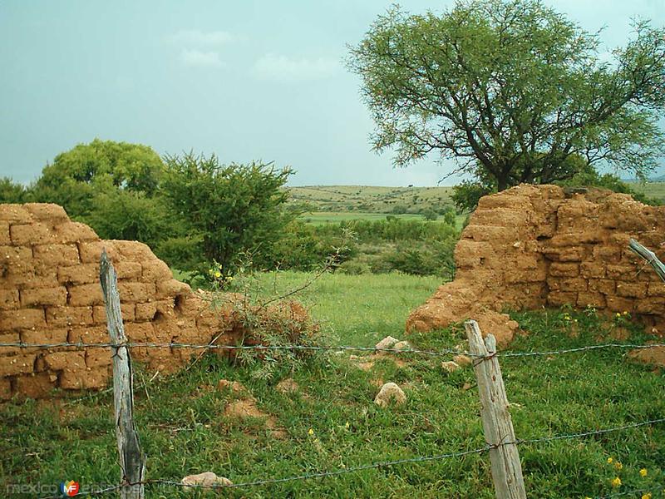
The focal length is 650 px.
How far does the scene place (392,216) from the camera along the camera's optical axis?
44.0m

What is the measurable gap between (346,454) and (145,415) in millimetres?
1841

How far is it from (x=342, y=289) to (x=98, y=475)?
43.7 ft

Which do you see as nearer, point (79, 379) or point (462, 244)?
point (79, 379)

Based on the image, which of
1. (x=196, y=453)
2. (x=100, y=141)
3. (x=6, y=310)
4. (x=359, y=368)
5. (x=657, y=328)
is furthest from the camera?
(x=100, y=141)

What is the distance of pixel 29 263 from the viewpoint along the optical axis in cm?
625

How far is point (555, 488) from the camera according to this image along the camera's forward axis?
16.1ft

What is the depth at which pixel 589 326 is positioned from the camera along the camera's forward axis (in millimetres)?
9133

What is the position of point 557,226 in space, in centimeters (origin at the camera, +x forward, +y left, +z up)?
(1008, -351, 36)

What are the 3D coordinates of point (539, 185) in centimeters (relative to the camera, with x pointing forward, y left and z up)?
(1055, -338, 104)

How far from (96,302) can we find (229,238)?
11.4 meters

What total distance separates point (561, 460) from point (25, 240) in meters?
5.24

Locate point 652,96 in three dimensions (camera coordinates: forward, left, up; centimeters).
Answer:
(2064, -1021, 487)

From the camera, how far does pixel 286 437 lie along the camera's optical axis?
18.3 ft

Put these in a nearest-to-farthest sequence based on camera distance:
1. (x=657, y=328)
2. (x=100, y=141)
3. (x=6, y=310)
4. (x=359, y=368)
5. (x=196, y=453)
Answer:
(x=196, y=453)
(x=6, y=310)
(x=359, y=368)
(x=657, y=328)
(x=100, y=141)

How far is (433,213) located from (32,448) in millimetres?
48402

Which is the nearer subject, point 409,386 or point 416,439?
point 416,439

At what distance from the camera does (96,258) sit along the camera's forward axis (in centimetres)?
654

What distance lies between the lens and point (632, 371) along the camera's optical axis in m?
7.64

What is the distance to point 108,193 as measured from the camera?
74.4ft

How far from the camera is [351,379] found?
692 cm

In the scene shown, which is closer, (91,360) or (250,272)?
(91,360)

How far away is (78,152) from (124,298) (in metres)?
32.3
